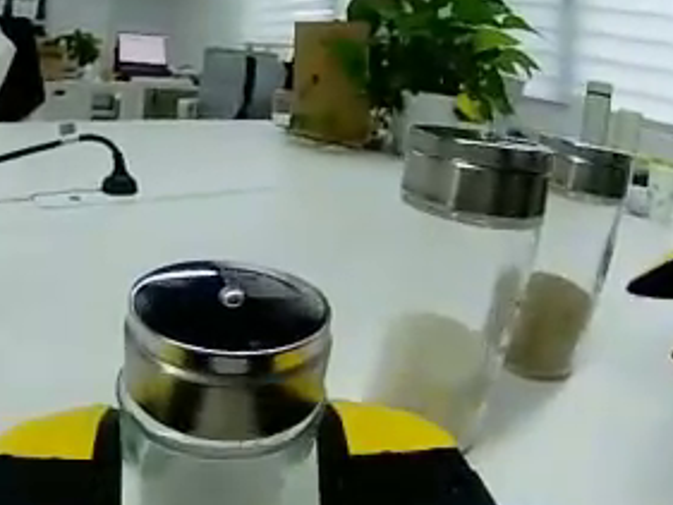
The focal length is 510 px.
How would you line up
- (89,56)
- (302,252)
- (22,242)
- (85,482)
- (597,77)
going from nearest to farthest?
(85,482) < (22,242) < (302,252) < (597,77) < (89,56)

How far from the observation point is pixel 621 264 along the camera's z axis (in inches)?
18.70

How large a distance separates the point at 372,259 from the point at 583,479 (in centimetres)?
25.3

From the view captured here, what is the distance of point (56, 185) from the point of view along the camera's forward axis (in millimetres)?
466

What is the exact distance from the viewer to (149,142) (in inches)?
30.96

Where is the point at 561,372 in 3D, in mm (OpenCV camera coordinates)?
(124, 67, 251)

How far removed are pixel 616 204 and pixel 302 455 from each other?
19.5cm

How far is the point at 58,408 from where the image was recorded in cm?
17.4

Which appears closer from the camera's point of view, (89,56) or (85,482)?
(85,482)

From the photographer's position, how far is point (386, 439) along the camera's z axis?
0.10m

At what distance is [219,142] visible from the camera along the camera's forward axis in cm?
86.9

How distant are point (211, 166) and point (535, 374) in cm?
53.0

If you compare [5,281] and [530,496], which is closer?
[530,496]

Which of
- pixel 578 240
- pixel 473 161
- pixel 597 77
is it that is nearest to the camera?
pixel 473 161

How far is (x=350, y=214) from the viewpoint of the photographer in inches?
20.50

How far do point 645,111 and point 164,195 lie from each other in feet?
7.36

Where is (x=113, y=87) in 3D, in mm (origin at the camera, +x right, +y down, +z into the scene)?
(-1223, -915, 2502)

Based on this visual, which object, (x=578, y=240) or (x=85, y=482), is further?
(x=578, y=240)

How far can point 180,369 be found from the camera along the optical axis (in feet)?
0.29

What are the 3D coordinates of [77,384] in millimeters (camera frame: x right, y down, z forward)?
(-107, 60, 192)

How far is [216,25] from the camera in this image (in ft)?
13.55

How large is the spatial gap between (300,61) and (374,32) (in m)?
0.18

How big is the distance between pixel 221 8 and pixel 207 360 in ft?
15.22
